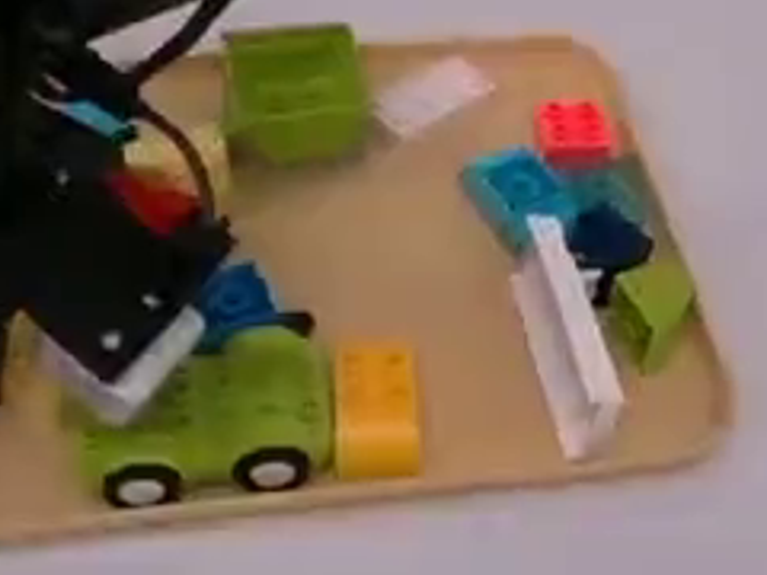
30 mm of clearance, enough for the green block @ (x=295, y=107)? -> no
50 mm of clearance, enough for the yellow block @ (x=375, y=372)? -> yes
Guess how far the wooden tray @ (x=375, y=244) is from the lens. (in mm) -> around 577 mm
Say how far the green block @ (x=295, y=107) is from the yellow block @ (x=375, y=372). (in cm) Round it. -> around 15 cm
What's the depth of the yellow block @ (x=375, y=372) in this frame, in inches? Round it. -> around 20 in
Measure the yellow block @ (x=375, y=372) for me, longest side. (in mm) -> around 53 mm
